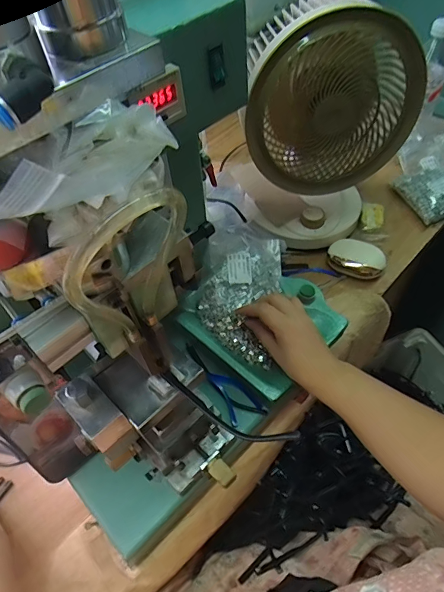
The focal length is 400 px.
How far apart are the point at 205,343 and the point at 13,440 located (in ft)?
0.746

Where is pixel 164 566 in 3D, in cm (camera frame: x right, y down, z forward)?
(-6.0, 28.5, 42.3)

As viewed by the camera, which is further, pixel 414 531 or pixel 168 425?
pixel 414 531

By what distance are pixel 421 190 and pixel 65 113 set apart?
2.244 ft

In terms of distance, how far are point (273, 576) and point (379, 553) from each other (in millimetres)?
122

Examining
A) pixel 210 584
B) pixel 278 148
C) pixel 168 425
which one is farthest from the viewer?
pixel 278 148

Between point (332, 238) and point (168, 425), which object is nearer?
point (168, 425)

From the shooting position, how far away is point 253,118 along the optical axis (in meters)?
0.506

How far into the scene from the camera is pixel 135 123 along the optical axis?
0.181 metres

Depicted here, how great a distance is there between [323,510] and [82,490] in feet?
0.957

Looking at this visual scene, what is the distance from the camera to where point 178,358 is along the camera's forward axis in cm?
36.0

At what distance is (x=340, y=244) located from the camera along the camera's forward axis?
2.162 ft

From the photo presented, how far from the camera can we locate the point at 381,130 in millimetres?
546

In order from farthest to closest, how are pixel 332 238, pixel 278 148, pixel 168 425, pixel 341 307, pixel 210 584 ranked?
1. pixel 332 238
2. pixel 341 307
3. pixel 278 148
4. pixel 210 584
5. pixel 168 425

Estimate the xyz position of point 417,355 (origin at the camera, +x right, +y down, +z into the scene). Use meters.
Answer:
(0.537, 0.165, 1.111)

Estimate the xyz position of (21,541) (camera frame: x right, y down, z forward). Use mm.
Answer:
(-227, 277, 452)

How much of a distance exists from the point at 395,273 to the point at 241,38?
1.447 ft

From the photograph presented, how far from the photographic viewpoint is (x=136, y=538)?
40.1cm

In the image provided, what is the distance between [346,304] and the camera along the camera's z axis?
594 mm

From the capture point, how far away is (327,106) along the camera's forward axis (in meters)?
0.509

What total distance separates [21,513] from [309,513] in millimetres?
348

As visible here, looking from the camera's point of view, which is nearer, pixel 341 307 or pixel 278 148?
pixel 278 148

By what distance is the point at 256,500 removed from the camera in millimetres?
528
